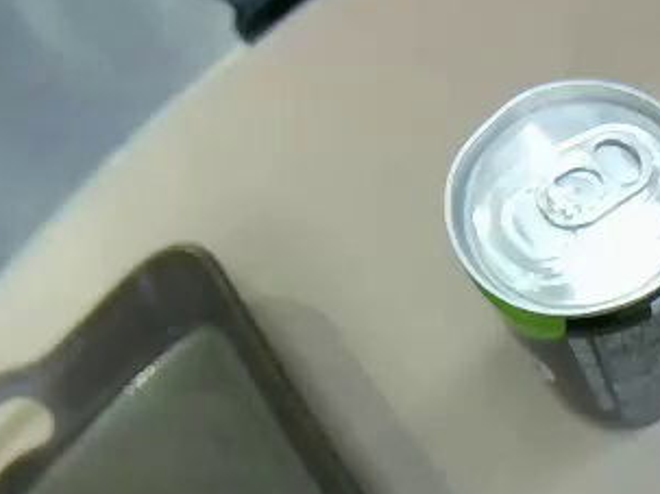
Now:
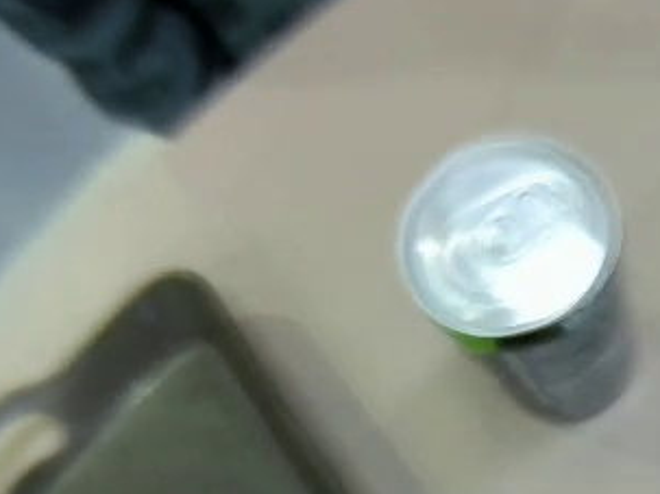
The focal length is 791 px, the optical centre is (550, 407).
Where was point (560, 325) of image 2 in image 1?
[646, 304]
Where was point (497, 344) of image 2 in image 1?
[565, 326]
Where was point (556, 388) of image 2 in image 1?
[624, 386]
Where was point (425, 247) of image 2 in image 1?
[480, 200]
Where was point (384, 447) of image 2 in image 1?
[410, 449]
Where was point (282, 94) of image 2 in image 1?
[309, 60]
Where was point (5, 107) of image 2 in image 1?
[25, 94]
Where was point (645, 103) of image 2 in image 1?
out of view
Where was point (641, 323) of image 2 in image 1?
out of view
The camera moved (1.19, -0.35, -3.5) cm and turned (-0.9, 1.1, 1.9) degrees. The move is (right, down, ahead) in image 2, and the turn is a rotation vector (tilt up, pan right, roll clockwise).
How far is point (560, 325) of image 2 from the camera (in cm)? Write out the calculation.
Match in image 1: (646, 304)
Lens distortion: small
Corrected for the turn = (646, 304) rotated by (0.9, -1.1, -1.9) degrees = (627, 289)
Disparity in x = 627 - 560 = 67 px
Pixels from centre = 627 - 550 = 77 px
Depth = (focal length * move right - pixels from centre * move ahead) / disparity = (791 * 1.19 - 77 * (-3.5)) / 67 = (941.29 - (-269.5)) / 67 = 1210.79 / 67 = 18.1 cm
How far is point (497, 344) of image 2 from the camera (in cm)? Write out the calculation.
Match in image 1: (565, 326)
Lens distortion: small
Corrected for the turn = (565, 326) rotated by (0.9, -1.1, -1.9) degrees = (547, 313)
Disparity in x = 547 - 497 = 50 px
Pixels from centre = 547 - 550 = -3 px
Depth = (focal length * move right - pixels from centre * move ahead) / disparity = (791 * 1.19 - (-3) * (-3.5)) / 50 = (941.29 - 10.5) / 50 = 930.79 / 50 = 18.6 cm
